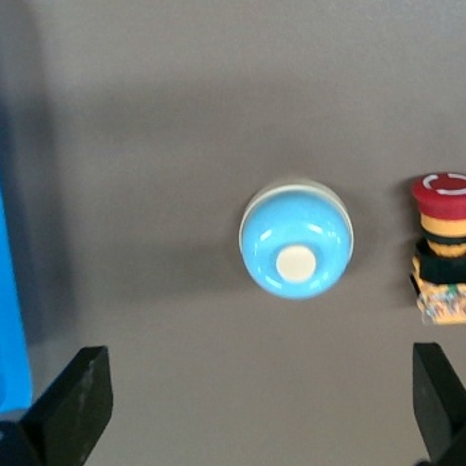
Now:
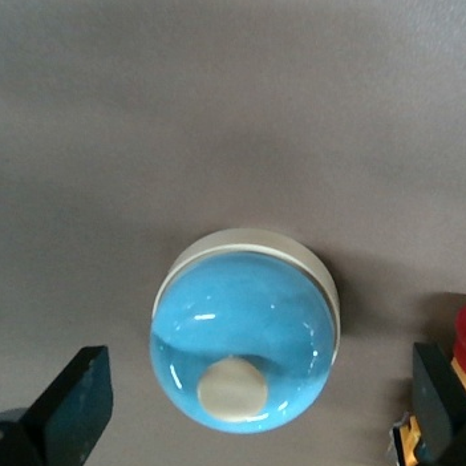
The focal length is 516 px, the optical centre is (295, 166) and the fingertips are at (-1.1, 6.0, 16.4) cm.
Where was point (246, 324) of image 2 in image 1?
[292, 228]
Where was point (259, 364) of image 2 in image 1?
[306, 246]
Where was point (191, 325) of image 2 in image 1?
[262, 239]
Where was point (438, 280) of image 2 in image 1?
[397, 173]
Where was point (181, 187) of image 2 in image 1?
[232, 171]
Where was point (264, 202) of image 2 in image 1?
[281, 162]
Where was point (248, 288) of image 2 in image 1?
[287, 209]
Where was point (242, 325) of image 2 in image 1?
[289, 229]
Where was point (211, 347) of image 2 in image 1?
[276, 246]
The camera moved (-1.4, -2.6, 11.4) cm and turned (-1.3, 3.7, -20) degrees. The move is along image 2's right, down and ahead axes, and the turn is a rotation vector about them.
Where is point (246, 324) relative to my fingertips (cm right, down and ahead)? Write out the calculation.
Same point in image 1: (292, 228)
Lens distortion: small
Corrected for the turn = (292, 228) rotated by (1.3, -3.7, 20) degrees = (240, 206)
Shift in y = 206 − 324 = -118 px
Pixels from centre = 206 − 166 = 40 px
Depth = (focal length × move down − pixels from centre × move ahead) ÷ shift = (516 × (-2.6) − 40 × 11.4) ÷ (-118) = (-1341.6 − 456) ÷ (-118) = -1797.6 ÷ (-118) = 15.2 cm
Right of the camera = (x − centre x) × depth ÷ focal length = (246 − 295) × 15.2 ÷ 516 = -1.4 cm
Down from the camera = (y − centre y) × depth ÷ focal length = (324 − 166) × 15.2 ÷ 516 = 4.7 cm
From the fingertips = (right, down, depth) − fingertips = (-1.4, 4.7, 15.2) − (-1.1, 6.0, 16.4) = (-0.3, -1.3, -1.2) cm
Between the fingers? maybe
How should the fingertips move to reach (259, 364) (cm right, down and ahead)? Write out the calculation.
Same point in image 1: (306, 246)
Lens distortion: small
Corrected for the turn = (306, 246) rotated by (1.3, -3.7, 20) degrees = (247, 228)
Shift in y = 228 − 364 = -136 px
Pixels from centre = 228 − 166 = 62 px
Depth = (focal length × move down − pixels from centre × move ahead) ÷ shift = (516 × (-2.6) − 62 × 11.4) ÷ (-136) = (-1341.6 − 706.8) ÷ (-136) = -2048.4 ÷ (-136) = 15.1 cm
Right of the camera = (x − centre x) × depth ÷ focal length = (259 − 295) × 15.1 ÷ 516 = -1.1 cm
Down from the camera = (y − centre y) × depth ÷ focal length = (364 − 166) × 15.1 ÷ 516 = 5.8 cm
From the fingertips = (right, down, depth) − fingertips = (-1.1, 5.8, 15.1) − (-1.1, 6.0, 16.4) = (0.0, -0.2, -1.3) cm
Between the fingers? yes
